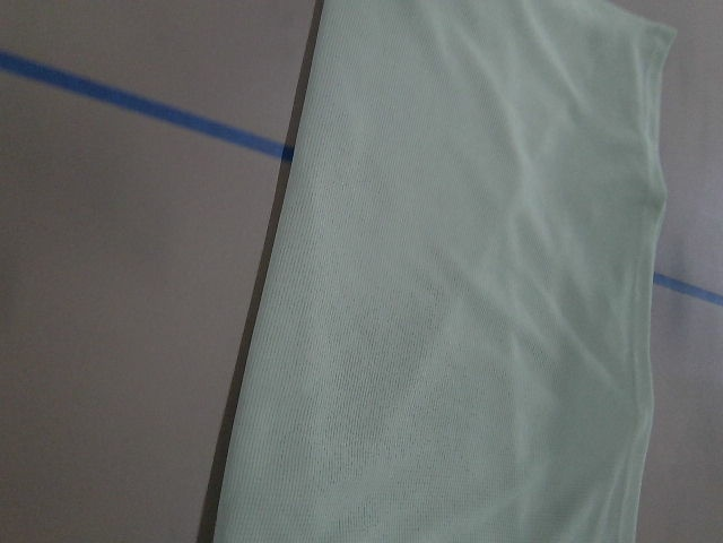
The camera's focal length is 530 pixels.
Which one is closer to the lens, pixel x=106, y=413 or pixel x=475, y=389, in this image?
pixel x=106, y=413
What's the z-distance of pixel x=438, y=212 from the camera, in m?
0.365
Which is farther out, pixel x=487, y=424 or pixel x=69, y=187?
pixel x=487, y=424
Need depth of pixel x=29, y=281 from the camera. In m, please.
0.257
